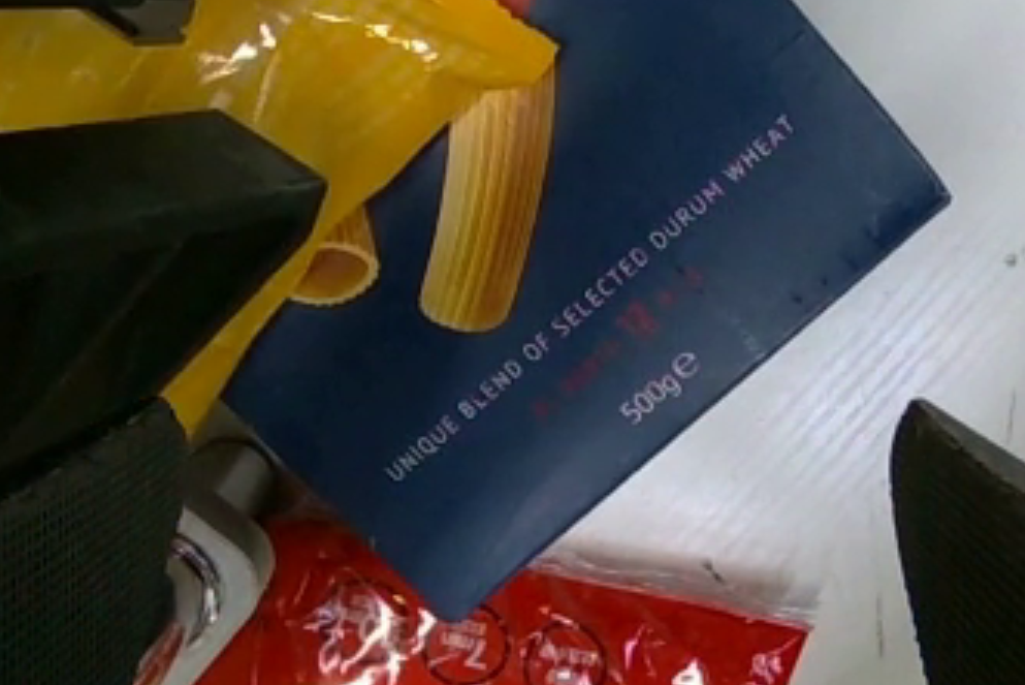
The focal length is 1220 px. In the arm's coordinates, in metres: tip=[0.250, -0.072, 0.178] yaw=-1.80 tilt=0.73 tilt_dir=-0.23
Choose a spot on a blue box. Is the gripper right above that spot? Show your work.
Blue box: at (611, 181)
Going straight down, the gripper lands at: (552, 298)
Offset right in the picture: about 0.011 m
Offset up in the picture: about 0.023 m
Picture right, in the arm's axes = (cos(yaw), sin(yaw)) = (cos(-1.80), sin(-1.80)) = (-0.227, -0.974)
Picture up, in the arm's axes = (-sin(yaw), cos(yaw)) = (0.974, -0.227)
Move = offset right * picture right + offset up * picture up = 0.011 * (-0.227, -0.974) + 0.023 * (0.974, -0.227) = (0.020, -0.016) m
Target = tip + move = (0.250, -0.072) + (0.020, -0.016) = (0.270, -0.088) m
Distance to move = sqrt(0.020^2 + (-0.016)^2) = 0.026 m
Lined up (within 0.02 m)? 0.026 >= 0.02, so no
